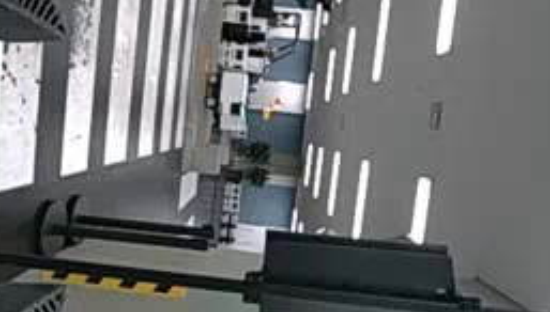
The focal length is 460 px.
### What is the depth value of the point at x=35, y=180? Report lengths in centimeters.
223.2

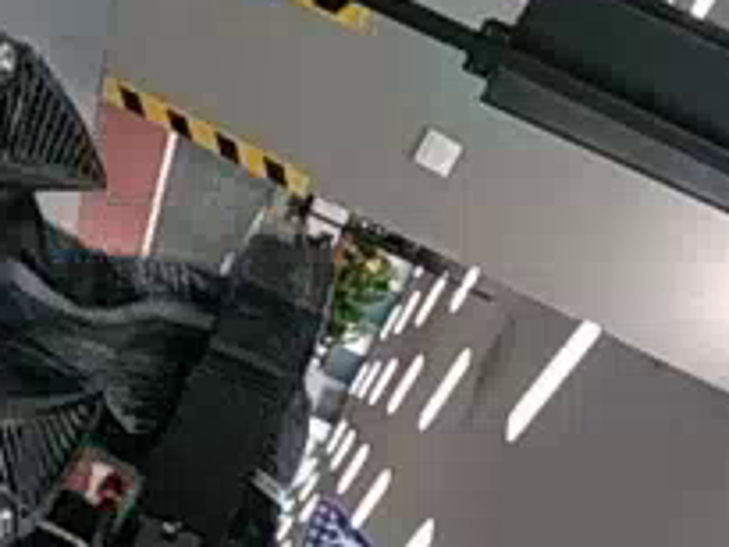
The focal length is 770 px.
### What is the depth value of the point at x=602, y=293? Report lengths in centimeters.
266.8

